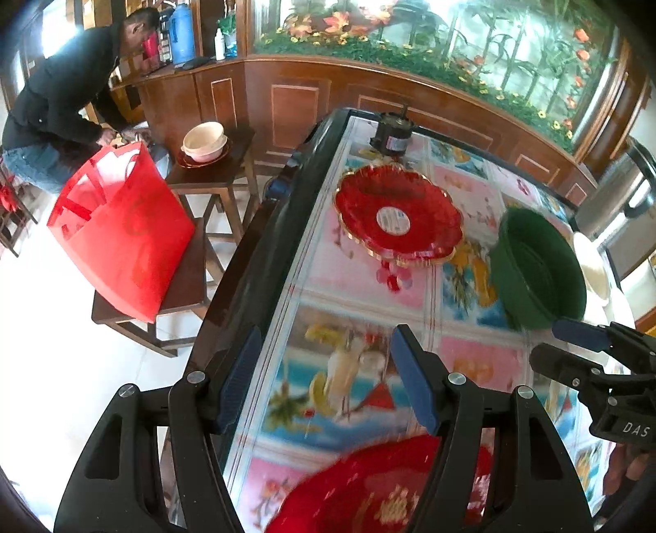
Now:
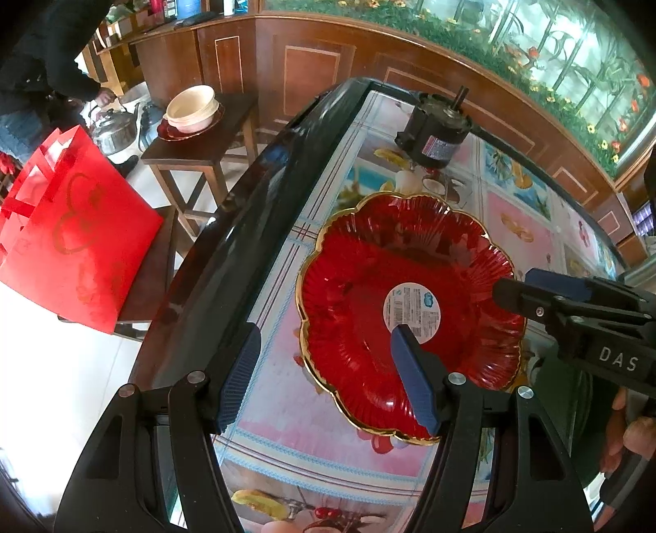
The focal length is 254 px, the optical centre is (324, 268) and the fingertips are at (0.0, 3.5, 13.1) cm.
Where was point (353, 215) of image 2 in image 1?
[352, 176]
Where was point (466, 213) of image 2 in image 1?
[413, 171]
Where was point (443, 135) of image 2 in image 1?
[396, 135]
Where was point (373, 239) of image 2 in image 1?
[365, 188]
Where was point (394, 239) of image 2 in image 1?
[376, 188]
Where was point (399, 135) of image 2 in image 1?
[371, 140]
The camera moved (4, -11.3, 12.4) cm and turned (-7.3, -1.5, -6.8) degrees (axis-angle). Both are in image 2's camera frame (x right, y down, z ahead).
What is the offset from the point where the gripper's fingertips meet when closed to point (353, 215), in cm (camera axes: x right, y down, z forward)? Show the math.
Same point in image 1: (352, 176)
Lens distortion: too large to triangulate
Estimated depth ≈ 15.5 cm
Right of the camera = (x - centre x) × depth / focal length = (353 - 324) × 15.5 / 254 = 1.8 cm
Down from the camera = (y - centre y) × depth / focal length = (215 - 268) × 15.5 / 254 = -3.2 cm
From the fingertips = (right, down, depth) - fingertips = (1.8, -3.2, 15.5) - (0.0, 3.5, 13.1) = (1.8, -6.7, 2.4) cm
If I closed now, would that point be between the fingertips? no
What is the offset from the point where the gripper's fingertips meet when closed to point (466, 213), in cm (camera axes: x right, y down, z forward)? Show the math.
Same point in image 1: (413, 171)
Lens distortion: too large to triangulate
Estimated depth ≈ 16.5 cm
Right of the camera ≈ 10.6 cm
Down from the camera ≈ -4.1 cm
From the fingertips = (right, down, depth) - fingertips = (10.6, -4.1, 16.5) - (0.0, 3.5, 13.1) = (10.6, -7.6, 3.4) cm
If I closed now, would that point be between the fingertips? no
